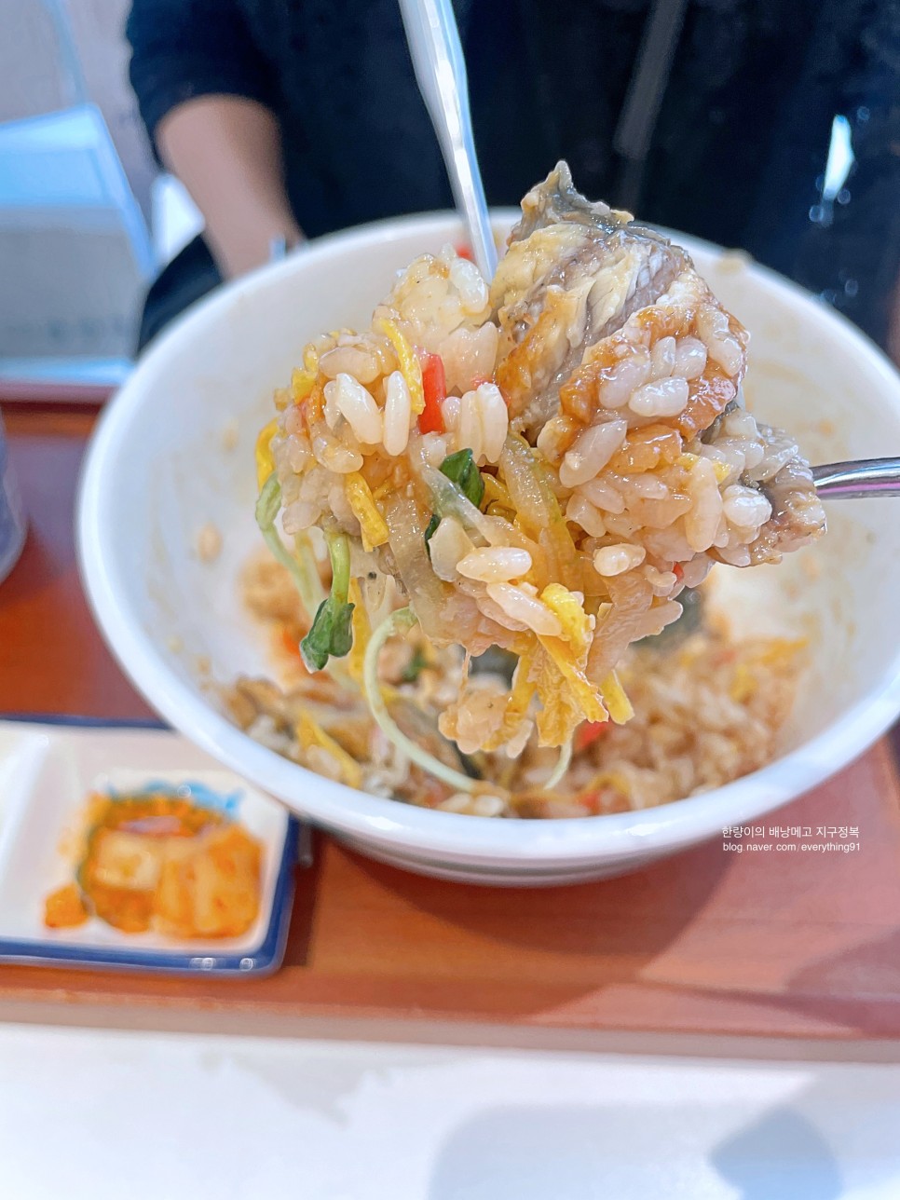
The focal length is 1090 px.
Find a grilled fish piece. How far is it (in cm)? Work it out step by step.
Position in the image: (570, 290)
Edges: (511, 412), (608, 205)
Apparent span = √((608 − 511)² + (412 − 205)²) = 229 px
True span ≈ 3.4 cm
Distance = focal length × true span ÷ apparent span = 1090 × 3.4 ÷ 229 = 16.2 cm
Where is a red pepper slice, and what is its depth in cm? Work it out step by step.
Position in the image: (432, 395)
Edges: (432, 432), (433, 354)
Apparent span = √((433 − 432)² + (432 − 354)²) = 78 px
True span ≈ 1.2 cm
Distance = focal length × true span ÷ apparent span = 1090 × 1.2 ÷ 78 = 16.8 cm
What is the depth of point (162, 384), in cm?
22.9
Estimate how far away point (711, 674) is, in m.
0.242
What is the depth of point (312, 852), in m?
0.209
